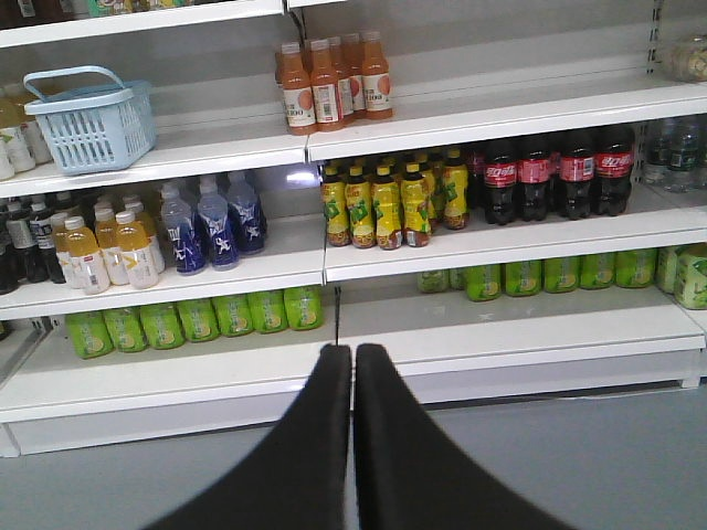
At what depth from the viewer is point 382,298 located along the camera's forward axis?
1.617 m

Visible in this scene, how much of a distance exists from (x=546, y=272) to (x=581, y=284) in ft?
0.364

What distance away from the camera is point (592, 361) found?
1.332 meters

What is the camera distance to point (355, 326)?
4.945 ft

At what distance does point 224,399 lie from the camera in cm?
137.2

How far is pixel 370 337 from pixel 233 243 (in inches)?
17.13

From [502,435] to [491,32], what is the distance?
0.996m

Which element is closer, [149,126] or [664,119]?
[149,126]

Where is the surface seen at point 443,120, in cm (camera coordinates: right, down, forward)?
(20.6, -28.6, 121.3)

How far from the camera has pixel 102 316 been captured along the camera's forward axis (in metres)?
1.488

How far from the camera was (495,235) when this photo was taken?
4.364 ft

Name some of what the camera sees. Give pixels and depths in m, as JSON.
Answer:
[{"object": "pale back panel", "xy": [518, 54], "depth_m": 1.407}]

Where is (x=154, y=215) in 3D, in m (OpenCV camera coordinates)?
(-0.499, -0.085, 1.392)

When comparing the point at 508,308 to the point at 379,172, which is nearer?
the point at 379,172

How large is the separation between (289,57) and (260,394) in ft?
2.653

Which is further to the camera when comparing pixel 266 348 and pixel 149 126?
pixel 266 348

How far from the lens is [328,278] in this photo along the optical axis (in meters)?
1.287

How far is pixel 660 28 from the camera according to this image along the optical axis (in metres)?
1.374
